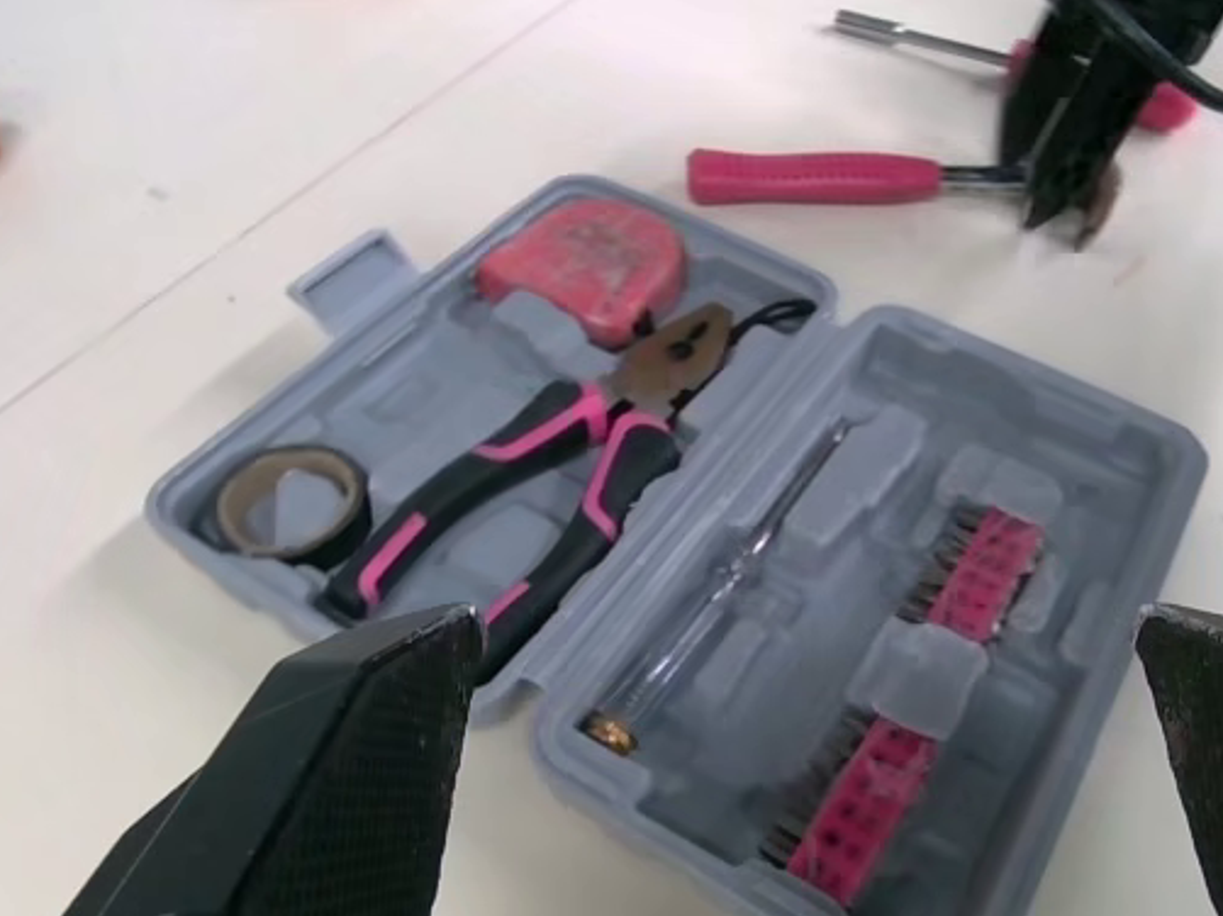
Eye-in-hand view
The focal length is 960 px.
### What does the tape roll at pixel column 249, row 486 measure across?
Around 42 mm.

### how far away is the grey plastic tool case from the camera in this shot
Around 301 mm.

